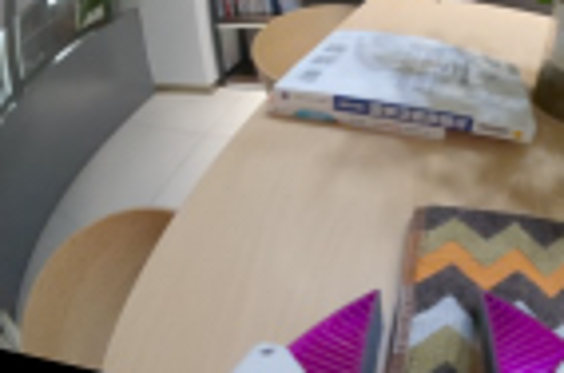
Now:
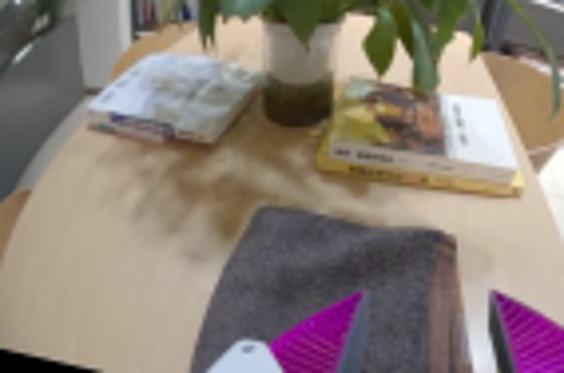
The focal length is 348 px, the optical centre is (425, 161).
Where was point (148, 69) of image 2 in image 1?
[357, 45]
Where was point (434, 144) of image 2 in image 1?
out of view
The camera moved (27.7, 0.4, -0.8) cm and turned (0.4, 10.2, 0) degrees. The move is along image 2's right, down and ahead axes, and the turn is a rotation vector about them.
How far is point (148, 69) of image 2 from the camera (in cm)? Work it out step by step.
Same point in image 1: (357, 45)
Lens distortion: too large to triangulate
Depth ≈ 39.4 cm
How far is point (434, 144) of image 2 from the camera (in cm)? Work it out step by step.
Same point in image 1: out of view, so can't triangulate
Depth ≈ 37.8 cm
